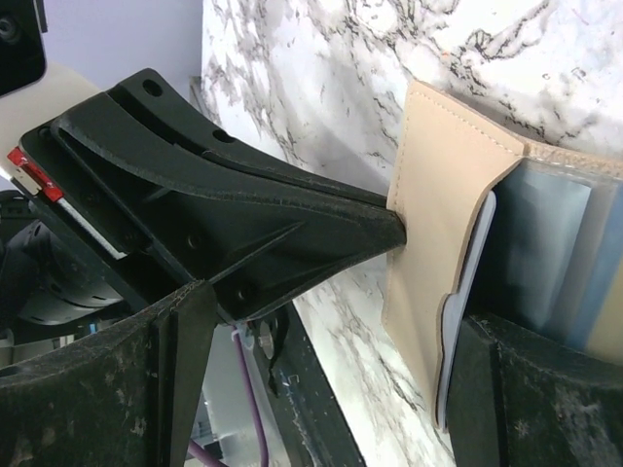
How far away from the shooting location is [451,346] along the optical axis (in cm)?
11.6

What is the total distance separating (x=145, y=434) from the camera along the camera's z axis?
0.10 meters

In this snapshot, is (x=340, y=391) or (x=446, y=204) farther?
(x=340, y=391)

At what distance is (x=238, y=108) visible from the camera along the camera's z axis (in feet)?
1.21

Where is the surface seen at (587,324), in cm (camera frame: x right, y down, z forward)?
(6.5, 2.1, 9.5)

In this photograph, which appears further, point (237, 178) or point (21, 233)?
point (21, 233)

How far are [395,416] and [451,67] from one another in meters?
0.15

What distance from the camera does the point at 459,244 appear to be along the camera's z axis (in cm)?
11.6

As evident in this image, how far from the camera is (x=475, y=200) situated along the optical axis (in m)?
0.11

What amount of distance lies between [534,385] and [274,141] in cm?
25.2

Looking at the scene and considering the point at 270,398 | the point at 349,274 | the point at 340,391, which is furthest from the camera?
the point at 270,398

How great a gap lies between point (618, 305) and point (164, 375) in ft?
0.35

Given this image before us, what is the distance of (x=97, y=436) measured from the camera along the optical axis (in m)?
0.08

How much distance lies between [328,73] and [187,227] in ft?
0.35

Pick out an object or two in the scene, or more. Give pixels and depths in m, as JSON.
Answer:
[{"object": "pale blue card", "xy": [470, 272], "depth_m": 0.115}]

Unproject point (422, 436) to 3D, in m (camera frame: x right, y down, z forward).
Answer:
(0.046, 0.084, 0.170)

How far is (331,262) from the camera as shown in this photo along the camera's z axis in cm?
16.2

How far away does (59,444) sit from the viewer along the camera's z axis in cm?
6.8
